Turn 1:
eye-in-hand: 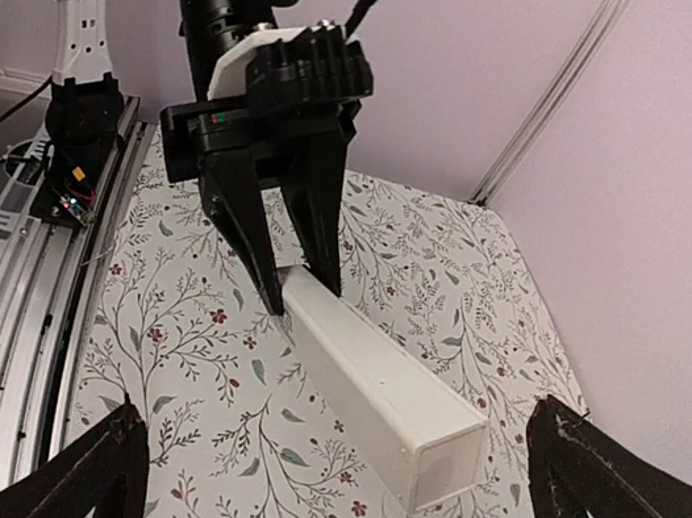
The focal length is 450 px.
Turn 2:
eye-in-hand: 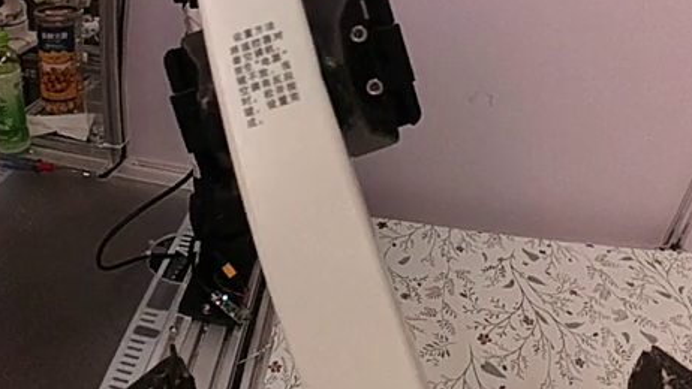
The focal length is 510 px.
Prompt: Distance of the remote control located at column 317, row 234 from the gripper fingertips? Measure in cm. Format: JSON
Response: {"result_cm": 4.2}

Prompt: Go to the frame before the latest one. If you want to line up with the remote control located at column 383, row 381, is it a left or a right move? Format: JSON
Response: {"result": "right"}

